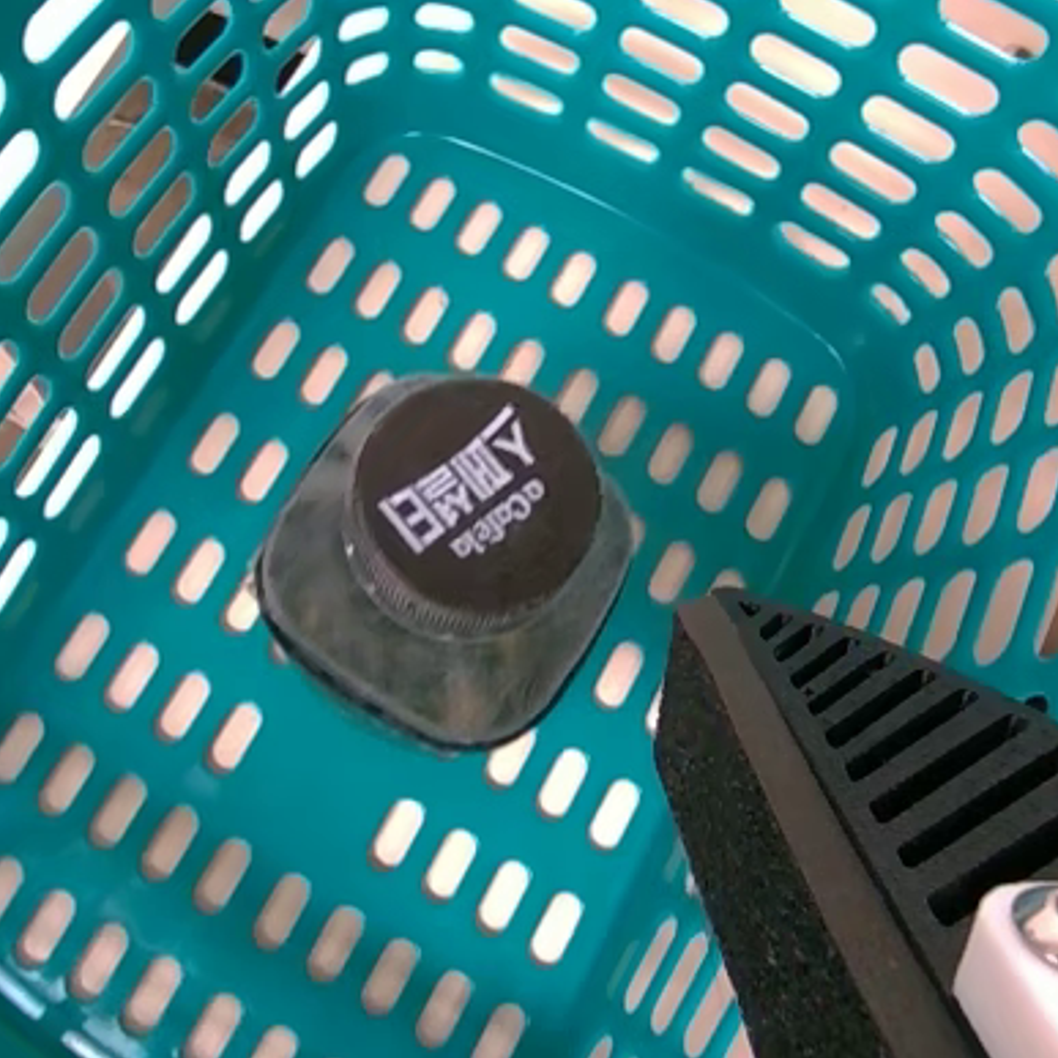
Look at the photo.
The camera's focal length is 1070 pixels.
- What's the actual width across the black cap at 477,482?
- Approx. 3.9 centimeters
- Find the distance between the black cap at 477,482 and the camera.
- Approx. 16.5 centimeters
